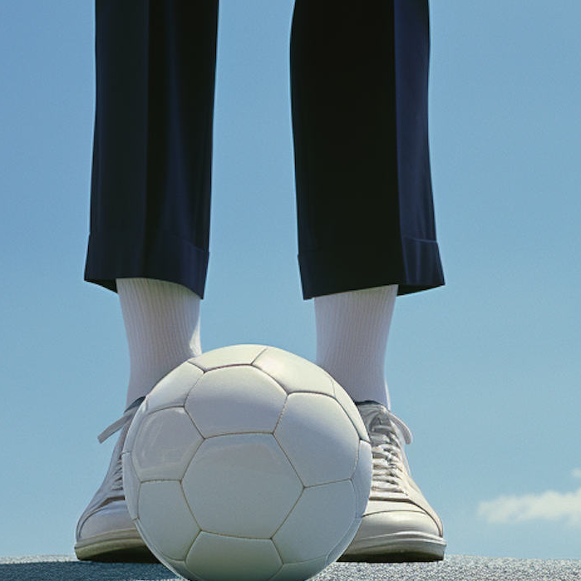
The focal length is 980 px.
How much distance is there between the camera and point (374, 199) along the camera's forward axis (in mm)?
1850

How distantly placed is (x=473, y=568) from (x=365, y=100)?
2.91 feet

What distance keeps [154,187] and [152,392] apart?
27.0 inches

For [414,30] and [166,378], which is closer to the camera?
[166,378]

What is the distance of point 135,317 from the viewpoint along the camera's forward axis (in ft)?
6.03

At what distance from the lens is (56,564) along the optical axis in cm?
172

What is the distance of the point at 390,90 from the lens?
6.20ft

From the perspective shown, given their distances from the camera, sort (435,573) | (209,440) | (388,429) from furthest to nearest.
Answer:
(388,429) > (435,573) > (209,440)

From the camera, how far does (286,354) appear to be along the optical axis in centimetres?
124

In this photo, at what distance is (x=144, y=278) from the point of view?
1.82m

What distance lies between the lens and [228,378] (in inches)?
46.3

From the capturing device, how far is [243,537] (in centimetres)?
113

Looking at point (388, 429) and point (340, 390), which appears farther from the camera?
point (388, 429)

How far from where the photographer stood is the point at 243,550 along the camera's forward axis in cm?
113

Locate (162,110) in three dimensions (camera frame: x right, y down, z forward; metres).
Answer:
(-0.24, -0.34, 1.89)

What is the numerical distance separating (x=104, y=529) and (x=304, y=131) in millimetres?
846

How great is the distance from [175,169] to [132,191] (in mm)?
112

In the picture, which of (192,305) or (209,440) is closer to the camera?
(209,440)

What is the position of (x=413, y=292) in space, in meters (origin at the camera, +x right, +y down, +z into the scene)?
(0.23, 0.00, 1.90)

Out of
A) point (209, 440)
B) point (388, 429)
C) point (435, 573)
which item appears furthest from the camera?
point (388, 429)

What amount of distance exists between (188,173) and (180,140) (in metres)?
0.07

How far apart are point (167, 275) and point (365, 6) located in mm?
643

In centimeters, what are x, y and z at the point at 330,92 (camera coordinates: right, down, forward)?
(7, -38, 193)
